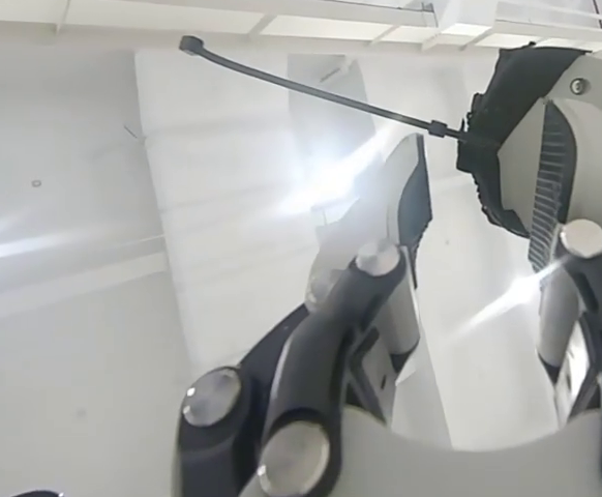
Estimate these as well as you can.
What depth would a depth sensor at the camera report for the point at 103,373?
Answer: About 5.26 metres from the camera.
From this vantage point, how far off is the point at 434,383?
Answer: I'd estimate 4.85 metres.
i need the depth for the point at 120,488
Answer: Roughly 5.41 metres from the viewpoint.
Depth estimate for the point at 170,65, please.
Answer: Around 4.71 metres.
